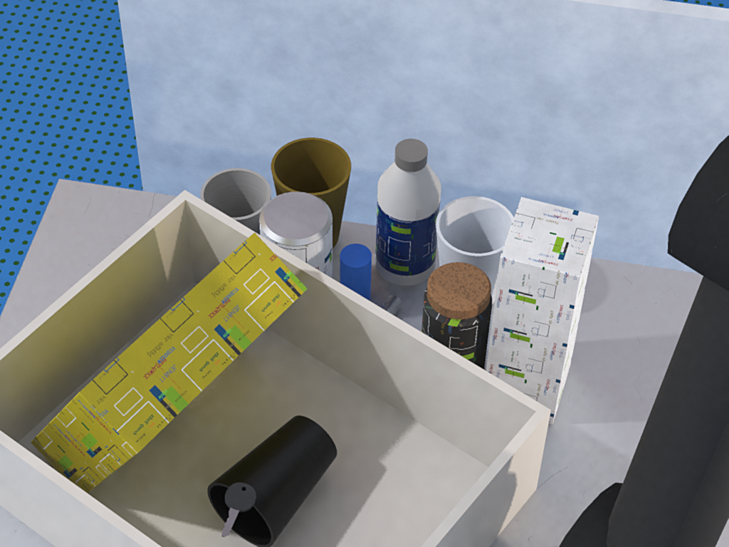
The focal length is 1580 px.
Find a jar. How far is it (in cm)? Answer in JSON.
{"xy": [459, 310], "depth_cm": 134.3}
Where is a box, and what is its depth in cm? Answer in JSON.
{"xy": [540, 299], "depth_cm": 130.7}
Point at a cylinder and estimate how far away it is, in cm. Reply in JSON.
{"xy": [356, 269], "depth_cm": 147.3}
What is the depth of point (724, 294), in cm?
99.7
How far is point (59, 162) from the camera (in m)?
2.81
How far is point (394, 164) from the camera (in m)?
1.45
